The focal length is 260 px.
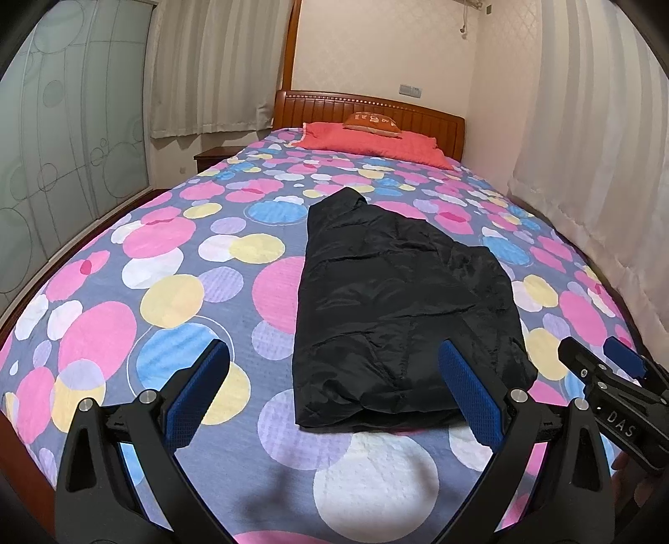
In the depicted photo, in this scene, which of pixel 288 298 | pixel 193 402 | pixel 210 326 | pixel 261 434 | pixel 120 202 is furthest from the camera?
pixel 120 202

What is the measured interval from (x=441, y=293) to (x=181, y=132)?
7.672 ft

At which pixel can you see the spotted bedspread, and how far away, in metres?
(167,259), 0.388 metres

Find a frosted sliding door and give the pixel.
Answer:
(62, 147)

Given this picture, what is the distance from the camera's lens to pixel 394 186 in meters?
0.867

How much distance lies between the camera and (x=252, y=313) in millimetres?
327

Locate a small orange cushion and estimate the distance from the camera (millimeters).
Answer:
(369, 122), 1382 millimeters

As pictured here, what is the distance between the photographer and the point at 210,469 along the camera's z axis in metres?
0.156

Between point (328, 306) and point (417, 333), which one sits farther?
point (328, 306)

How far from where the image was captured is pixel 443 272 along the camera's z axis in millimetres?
270

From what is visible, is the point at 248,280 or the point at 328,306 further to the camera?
the point at 248,280

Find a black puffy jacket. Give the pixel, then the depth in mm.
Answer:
(397, 305), 226 mm

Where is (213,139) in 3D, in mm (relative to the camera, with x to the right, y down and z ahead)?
(-1010, -1103, 1797)

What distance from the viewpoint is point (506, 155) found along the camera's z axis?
1.096 metres

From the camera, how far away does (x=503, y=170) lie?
1.152m

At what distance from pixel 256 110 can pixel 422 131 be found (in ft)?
4.119

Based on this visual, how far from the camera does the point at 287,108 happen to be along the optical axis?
1.631 meters

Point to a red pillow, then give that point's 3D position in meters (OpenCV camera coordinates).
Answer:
(372,144), at (0.219, -0.738, 1.366)

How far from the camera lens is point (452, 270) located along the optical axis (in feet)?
0.939

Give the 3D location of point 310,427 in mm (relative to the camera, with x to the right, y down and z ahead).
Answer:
(-23, 143, 206)

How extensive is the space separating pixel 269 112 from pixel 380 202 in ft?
4.924

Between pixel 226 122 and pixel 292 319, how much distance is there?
1992mm

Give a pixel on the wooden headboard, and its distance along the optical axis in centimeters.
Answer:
(318, 109), 163.7 centimeters
